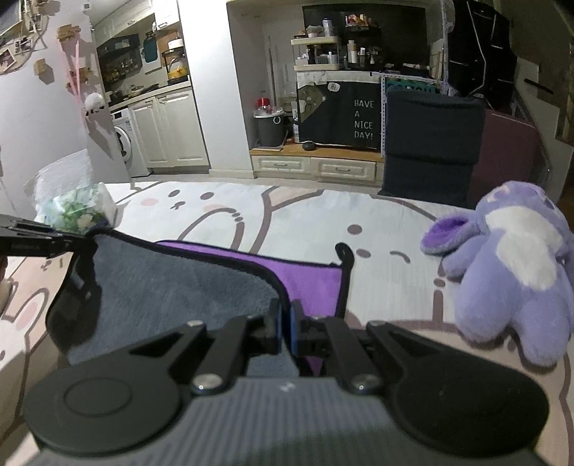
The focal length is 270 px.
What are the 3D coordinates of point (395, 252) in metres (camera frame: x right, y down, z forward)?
(0.128, 0.010, 0.298)

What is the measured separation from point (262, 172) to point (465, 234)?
2.043 meters

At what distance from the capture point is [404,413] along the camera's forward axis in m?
0.043

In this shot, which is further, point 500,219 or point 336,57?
point 336,57

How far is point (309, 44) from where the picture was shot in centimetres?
151.0

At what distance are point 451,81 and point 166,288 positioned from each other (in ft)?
5.946

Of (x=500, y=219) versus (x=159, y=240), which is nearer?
(x=500, y=219)

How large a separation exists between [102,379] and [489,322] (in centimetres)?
24.8

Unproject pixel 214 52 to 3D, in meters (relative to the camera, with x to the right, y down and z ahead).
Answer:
(-0.546, -1.444, 1.578)

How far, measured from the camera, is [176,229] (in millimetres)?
387

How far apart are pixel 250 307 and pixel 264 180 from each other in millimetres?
2080

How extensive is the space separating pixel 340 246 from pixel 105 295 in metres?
0.261

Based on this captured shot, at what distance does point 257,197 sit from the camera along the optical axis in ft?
1.404

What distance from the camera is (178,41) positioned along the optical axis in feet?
5.354

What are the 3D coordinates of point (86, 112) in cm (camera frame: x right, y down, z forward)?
(-83.8, -54.7, 77.7)

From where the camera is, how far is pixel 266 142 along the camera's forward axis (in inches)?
80.76

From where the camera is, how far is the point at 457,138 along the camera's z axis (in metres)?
0.772

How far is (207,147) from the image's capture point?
2.183 m

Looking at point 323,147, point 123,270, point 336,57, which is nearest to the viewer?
point 123,270

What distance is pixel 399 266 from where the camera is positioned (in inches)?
11.06

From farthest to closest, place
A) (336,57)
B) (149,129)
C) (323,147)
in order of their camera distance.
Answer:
1. (149,129)
2. (323,147)
3. (336,57)

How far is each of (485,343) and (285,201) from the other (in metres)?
0.332
